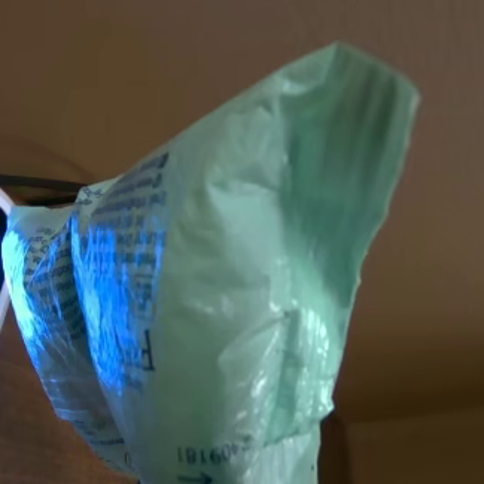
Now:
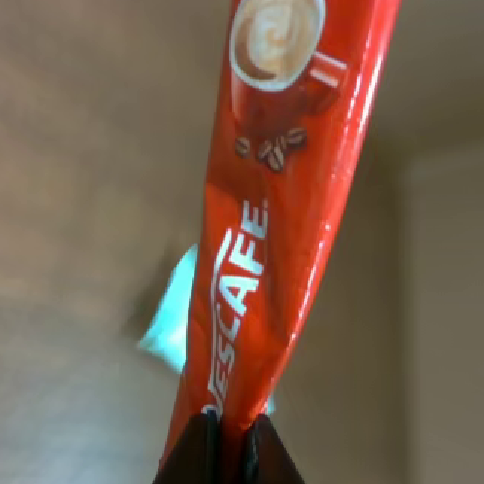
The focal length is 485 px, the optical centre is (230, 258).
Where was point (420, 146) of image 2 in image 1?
[357, 422]
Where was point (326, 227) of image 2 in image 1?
moved
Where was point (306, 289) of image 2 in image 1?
moved
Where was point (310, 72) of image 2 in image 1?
moved
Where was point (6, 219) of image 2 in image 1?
out of view
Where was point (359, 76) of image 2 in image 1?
moved
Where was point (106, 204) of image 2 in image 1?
out of view
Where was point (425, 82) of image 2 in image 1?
[371, 390]
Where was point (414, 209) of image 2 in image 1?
out of view
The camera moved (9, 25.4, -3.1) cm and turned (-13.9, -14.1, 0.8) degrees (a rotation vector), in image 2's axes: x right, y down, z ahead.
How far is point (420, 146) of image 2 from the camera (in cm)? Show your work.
Same point in image 1: (357, 422)
Lens distortion: small
With the camera's turn undone = (357, 422) rotated by (13.9, 14.1, -0.8) degrees = (487, 305)
Disparity in y = 305 - 146 = 159 px
Pixels from centre = 305 - 258 = 47 px
Depth = (focal length * move down - pixels from centre * move ahead) / disparity = (485 * 25.4 - 47 * (-3.1)) / 159 = (12319 - (-145.7)) / 159 = 12464.7 / 159 = 78.4 cm
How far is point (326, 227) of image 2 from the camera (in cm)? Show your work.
Same point in image 1: it moved, so can't triangulate
Depth ~ 8.2 cm
